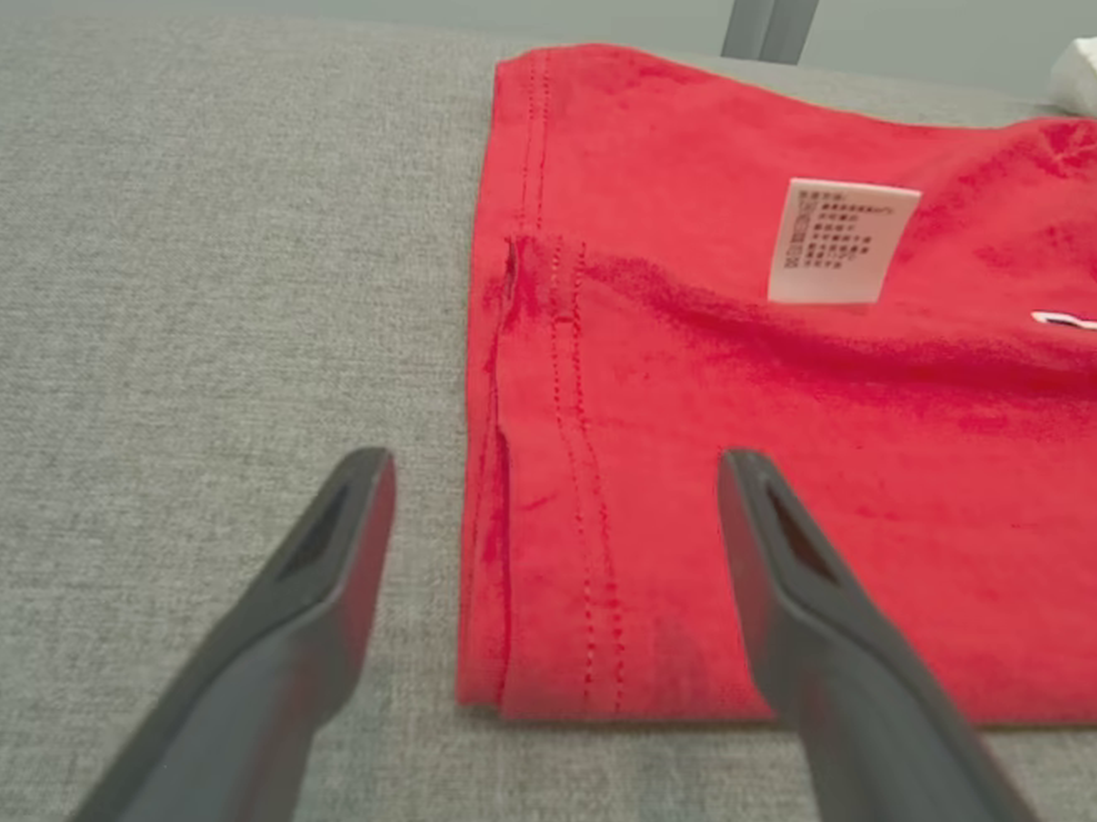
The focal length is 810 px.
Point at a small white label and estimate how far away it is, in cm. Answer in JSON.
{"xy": [843, 242], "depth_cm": 17.6}
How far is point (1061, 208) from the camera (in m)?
0.23
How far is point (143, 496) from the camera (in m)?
0.15
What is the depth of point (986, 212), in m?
0.23
